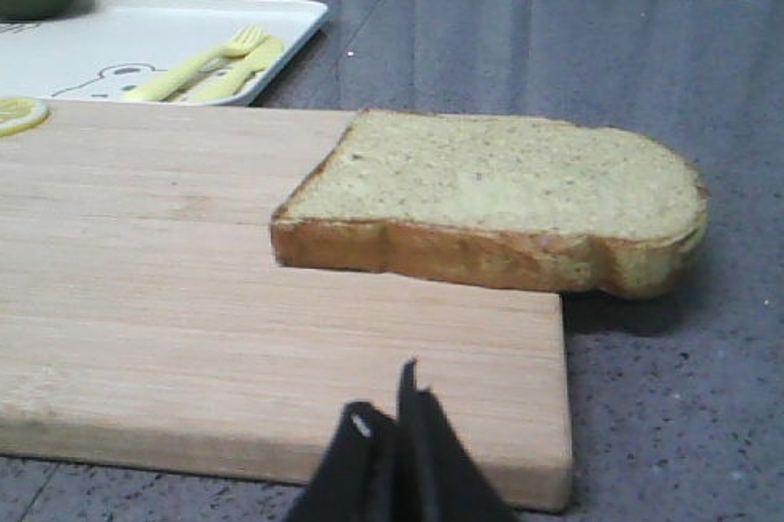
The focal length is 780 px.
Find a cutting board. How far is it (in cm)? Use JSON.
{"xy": [86, 298], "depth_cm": 25.3}
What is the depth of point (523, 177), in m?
0.291
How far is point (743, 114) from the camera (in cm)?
44.1
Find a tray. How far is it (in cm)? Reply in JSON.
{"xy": [114, 40], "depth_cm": 58.7}
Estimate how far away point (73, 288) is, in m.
0.258
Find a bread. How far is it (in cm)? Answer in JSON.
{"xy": [483, 200], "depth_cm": 27.4}
